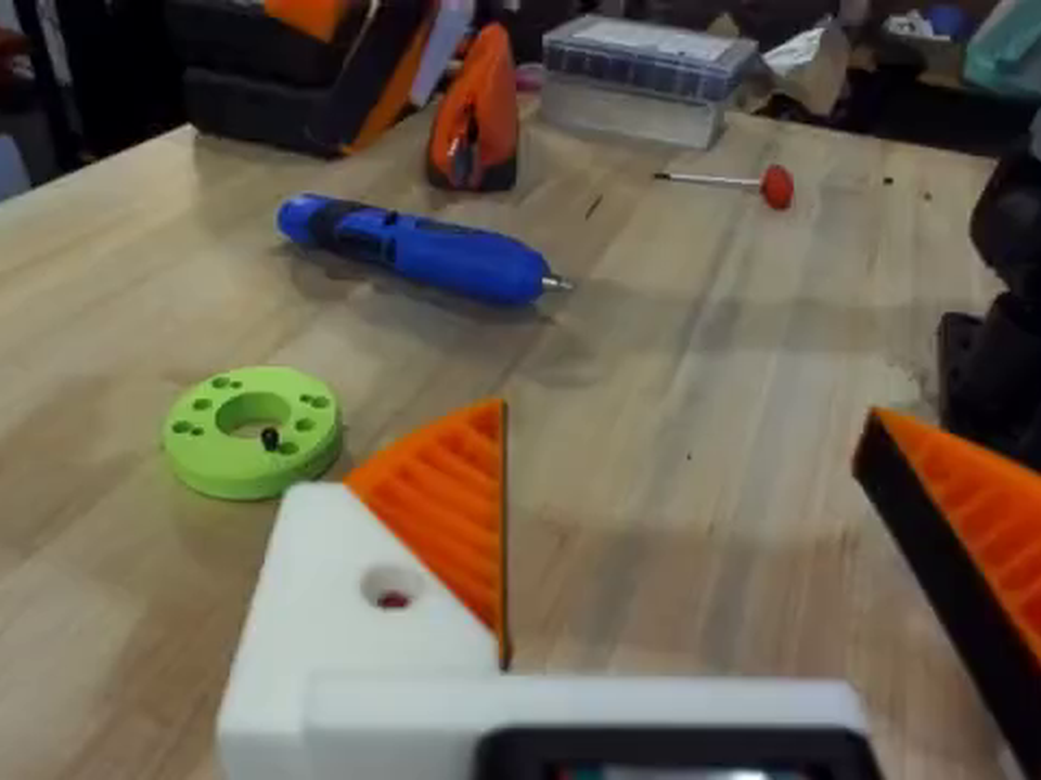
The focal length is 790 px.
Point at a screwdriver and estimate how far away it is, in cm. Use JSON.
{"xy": [458, 258], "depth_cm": 52.5}
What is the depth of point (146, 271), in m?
0.56
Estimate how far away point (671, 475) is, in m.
0.42
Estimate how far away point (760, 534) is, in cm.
38.9
